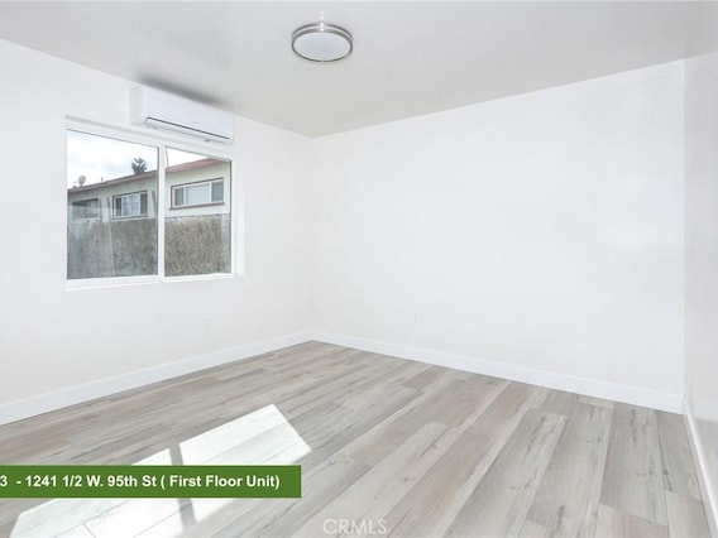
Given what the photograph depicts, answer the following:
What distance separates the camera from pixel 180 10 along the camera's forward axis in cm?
221

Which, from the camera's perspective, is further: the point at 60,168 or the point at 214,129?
the point at 214,129

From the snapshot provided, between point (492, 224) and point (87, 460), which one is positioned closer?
point (87, 460)

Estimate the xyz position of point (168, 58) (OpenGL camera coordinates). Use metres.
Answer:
(-1.36, 1.50, -2.76)

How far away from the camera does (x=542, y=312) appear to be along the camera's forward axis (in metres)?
3.42

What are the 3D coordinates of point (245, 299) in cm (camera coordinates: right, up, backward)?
(-120, -33, -412)

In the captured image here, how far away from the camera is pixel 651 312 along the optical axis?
2.97 m

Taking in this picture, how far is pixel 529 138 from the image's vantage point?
3.43m

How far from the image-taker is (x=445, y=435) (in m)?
2.47

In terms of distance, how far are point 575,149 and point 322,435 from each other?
9.50ft

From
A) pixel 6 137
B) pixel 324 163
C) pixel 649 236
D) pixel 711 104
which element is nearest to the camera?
pixel 711 104

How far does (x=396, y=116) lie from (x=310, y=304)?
94.5 inches

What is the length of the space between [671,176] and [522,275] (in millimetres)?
1233

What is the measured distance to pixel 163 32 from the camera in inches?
95.4

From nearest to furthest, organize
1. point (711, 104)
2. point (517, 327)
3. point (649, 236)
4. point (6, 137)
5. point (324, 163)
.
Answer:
1. point (711, 104)
2. point (6, 137)
3. point (649, 236)
4. point (517, 327)
5. point (324, 163)

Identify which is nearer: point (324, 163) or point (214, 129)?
point (214, 129)

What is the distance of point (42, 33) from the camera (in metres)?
2.39

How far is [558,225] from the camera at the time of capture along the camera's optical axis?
3316 millimetres

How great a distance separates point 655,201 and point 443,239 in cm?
166

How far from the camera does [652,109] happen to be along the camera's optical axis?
9.62ft

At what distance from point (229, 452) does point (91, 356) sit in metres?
1.54

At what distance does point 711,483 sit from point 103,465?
114 inches

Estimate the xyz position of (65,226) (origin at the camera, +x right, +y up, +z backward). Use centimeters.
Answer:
(-213, 31, -276)
